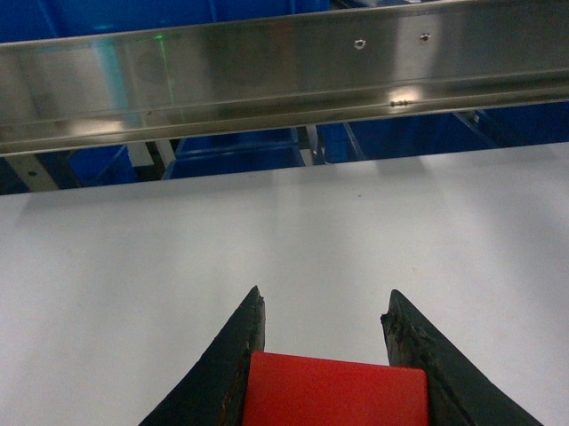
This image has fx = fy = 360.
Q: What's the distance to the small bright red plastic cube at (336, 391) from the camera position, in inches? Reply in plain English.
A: In this image, the depth of the small bright red plastic cube at (336, 391) is roughly 2.6 inches.
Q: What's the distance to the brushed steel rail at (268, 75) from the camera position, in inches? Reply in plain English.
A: In this image, the depth of the brushed steel rail at (268, 75) is roughly 12.5 inches.
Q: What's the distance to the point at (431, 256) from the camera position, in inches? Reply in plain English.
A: In this image, the depth of the point at (431, 256) is roughly 13.8 inches.
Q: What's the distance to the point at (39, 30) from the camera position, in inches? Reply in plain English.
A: In this image, the depth of the point at (39, 30) is roughly 11.5 inches.
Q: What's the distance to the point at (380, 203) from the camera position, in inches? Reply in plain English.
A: In this image, the depth of the point at (380, 203) is roughly 15.9 inches.
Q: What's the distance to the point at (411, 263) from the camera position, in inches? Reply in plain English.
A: In this image, the depth of the point at (411, 263) is roughly 13.6 inches.
